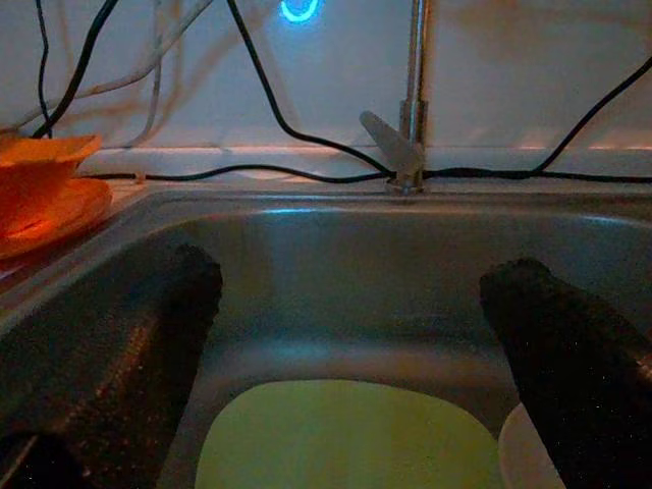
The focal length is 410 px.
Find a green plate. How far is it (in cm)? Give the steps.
Location: (346, 439)
Opposite edges: (208, 434), (489, 434)
Size in the image = 489 - 208 = 281 px
Physical size ≈ 22.7 cm
Depth = focal length · physical size / size in the image = 410 · 22.7 / 281 = 33.1 cm
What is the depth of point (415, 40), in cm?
36.7
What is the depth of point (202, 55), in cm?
40.5
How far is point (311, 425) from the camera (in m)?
0.333
